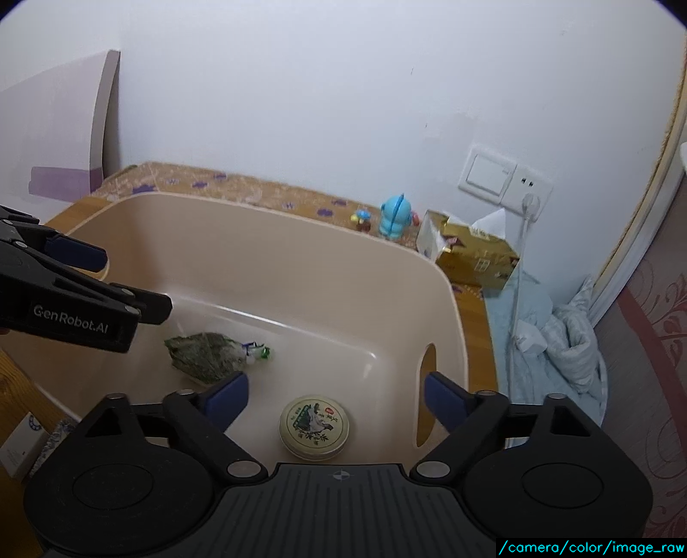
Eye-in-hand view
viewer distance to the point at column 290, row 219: 26 cm.
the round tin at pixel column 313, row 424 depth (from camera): 23 cm.
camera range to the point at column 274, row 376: 27 cm.
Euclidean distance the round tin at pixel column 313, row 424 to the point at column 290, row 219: 16 cm.
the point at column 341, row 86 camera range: 46 cm.
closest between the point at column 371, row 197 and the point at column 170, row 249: The point at column 170, row 249.
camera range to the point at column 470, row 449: 6 cm.
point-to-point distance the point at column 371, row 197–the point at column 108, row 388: 52 cm.
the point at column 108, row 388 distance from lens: 22 cm.
